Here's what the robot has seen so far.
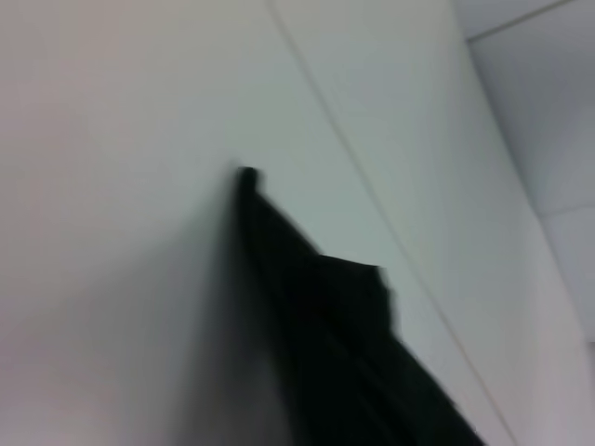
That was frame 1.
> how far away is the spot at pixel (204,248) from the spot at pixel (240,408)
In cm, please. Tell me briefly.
Looks like 6.9 cm.
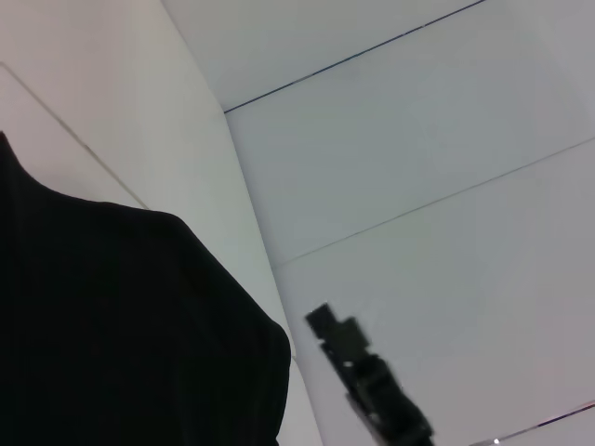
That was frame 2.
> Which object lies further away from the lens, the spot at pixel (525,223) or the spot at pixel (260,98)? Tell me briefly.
Probably the spot at pixel (260,98).
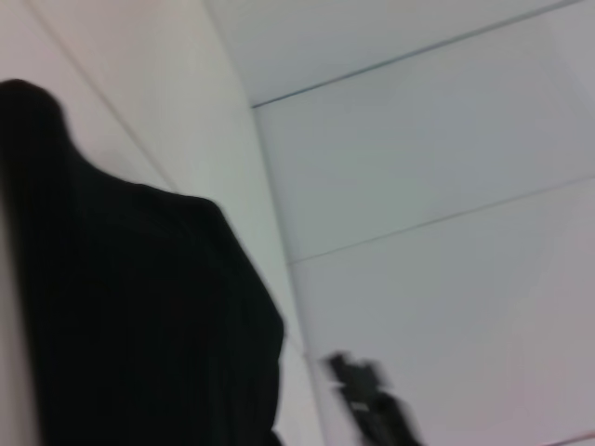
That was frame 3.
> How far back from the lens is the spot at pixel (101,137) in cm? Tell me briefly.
It's 35.8 cm away.
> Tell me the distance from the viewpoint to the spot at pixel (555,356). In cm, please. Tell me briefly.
The spot at pixel (555,356) sits about 76.7 cm away.
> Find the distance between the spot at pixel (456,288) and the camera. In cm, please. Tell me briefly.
Looks like 84.5 cm.
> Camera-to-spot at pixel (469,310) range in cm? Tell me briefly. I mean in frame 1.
Depth: 55.3 cm.
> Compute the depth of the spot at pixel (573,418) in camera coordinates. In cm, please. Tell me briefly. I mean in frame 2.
That's 71.4 cm.
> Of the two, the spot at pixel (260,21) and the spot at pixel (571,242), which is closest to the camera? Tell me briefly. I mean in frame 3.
It's the spot at pixel (571,242).
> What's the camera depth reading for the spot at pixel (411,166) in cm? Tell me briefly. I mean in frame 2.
Roughly 93.1 cm from the viewpoint.
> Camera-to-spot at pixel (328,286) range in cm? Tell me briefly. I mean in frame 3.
Maybe 90.5 cm.
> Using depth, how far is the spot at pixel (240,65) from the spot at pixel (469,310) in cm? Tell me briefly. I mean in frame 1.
Roughly 35.9 cm.
